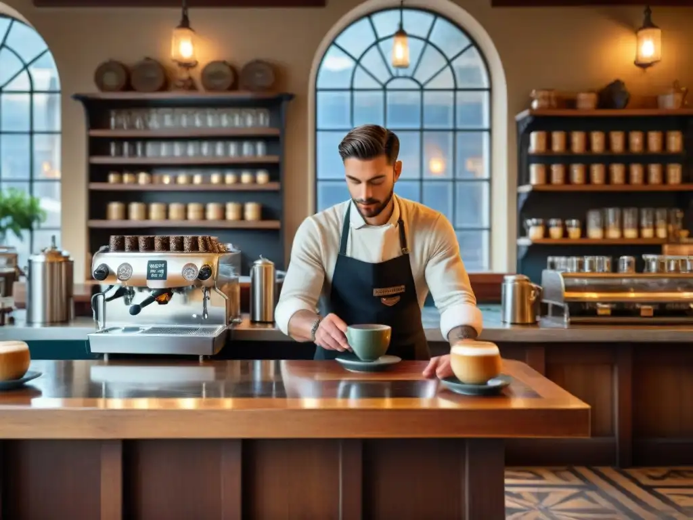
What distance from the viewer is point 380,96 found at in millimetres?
5852

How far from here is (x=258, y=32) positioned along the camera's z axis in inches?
218

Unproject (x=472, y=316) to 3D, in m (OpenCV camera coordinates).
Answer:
(0.40, 0.18, 2.19)

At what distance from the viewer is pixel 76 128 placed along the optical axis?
5.54m

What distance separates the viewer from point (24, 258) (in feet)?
19.4

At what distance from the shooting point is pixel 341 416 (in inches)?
56.7

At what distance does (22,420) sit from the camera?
1427 millimetres

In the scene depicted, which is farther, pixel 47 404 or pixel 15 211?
pixel 15 211

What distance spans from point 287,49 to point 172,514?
451cm

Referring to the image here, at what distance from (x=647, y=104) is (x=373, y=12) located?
233 centimetres

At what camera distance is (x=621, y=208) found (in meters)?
5.16

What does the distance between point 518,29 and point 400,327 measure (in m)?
3.92

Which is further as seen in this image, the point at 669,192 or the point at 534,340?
the point at 669,192

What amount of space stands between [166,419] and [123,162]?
421 cm

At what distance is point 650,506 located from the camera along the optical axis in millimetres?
2945

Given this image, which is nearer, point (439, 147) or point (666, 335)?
point (666, 335)

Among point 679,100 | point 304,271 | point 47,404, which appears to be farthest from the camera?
point 679,100

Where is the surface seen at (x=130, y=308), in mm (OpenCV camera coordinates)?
(-763, 171, 2451)

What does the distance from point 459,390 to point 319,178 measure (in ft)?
14.4

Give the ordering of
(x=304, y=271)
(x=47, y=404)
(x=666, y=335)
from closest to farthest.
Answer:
(x=47, y=404) → (x=304, y=271) → (x=666, y=335)

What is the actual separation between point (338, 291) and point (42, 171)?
440cm

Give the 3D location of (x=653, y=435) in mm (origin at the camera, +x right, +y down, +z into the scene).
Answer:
(1500, 858, 3385)

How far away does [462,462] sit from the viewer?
1633 millimetres
